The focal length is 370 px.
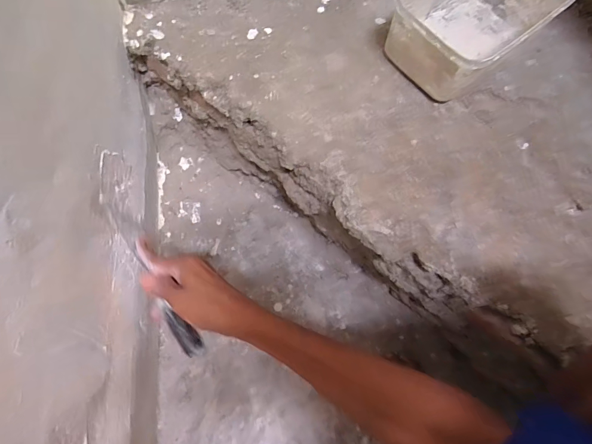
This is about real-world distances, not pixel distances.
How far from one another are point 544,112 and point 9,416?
2.061ft

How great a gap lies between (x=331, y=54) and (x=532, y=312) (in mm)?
387

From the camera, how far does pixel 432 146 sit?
472 mm

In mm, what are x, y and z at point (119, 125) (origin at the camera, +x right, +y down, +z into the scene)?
(-230, -126, 454)

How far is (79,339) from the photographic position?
334 mm

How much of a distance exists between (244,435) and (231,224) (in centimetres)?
31.6

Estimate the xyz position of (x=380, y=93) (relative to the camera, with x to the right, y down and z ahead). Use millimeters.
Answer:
(110, -172, 490)

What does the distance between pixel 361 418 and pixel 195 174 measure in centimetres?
45.2

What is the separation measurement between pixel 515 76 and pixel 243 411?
1.977 feet

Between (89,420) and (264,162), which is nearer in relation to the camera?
(89,420)

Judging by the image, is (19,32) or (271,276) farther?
(271,276)

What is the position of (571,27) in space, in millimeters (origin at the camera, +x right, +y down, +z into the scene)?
(367, -264, 511)

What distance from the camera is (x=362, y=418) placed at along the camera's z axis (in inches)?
13.66

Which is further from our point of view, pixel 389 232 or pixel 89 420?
pixel 389 232

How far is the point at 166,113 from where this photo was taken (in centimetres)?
60.2

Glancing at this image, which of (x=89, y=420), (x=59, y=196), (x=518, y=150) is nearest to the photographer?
(x=59, y=196)

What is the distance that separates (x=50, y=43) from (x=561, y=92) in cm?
58.6

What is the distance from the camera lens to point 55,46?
0.311 meters

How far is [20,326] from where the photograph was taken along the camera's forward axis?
0.251 metres

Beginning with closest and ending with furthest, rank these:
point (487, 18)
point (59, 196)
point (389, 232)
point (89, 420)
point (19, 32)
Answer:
point (19, 32) → point (59, 196) → point (89, 420) → point (389, 232) → point (487, 18)

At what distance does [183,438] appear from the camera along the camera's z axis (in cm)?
54.3

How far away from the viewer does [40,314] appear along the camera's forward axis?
0.276 metres

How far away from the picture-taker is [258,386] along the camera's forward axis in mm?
560
